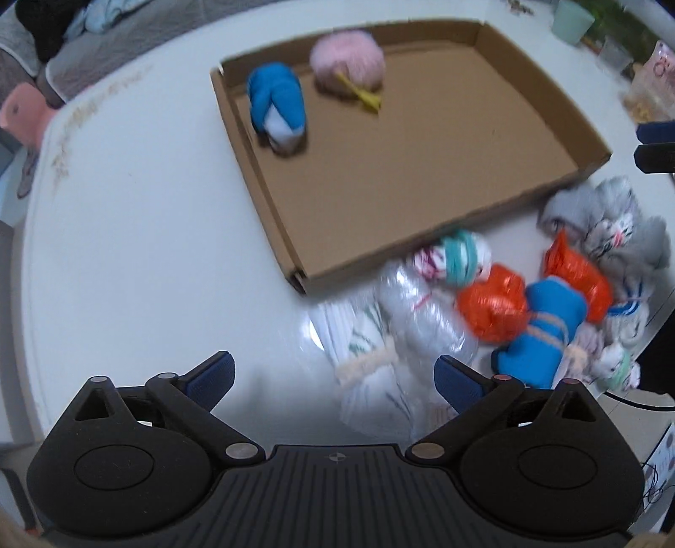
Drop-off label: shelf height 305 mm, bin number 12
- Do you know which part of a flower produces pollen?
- The anther
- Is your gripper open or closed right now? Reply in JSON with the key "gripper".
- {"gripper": "open"}
- Say the depth of point x=585, y=156. Answer in a sentence.
- Point x=585, y=156 sits about 0.207 m away.
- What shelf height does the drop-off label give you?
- The label gives a shelf height of 305 mm.
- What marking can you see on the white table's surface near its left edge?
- Faint brownish stains
- is point x=371, y=432 behind point x=141, y=258 depth-wise
Yes or no?
- No.
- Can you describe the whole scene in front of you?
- I'm looking down at a white table with a shallow cardboard box on it, holding a blue bundle and a fuzzy pink one. More bundles in blue, red, white and grey, some wrapped in plastic or tied with bands, are piled beside the box. My two black gripper fingers are at the bottom of the view.
- Of point x=326, y=19 and the shallow cardboard box at x=422, y=177, which one is farther from the camera? Tell me briefly.
- Point x=326, y=19, by depth.
- What's the depth of the white table at x=127, y=236 in this frame? Tell me briefly.
- About 0.220 m from the camera.
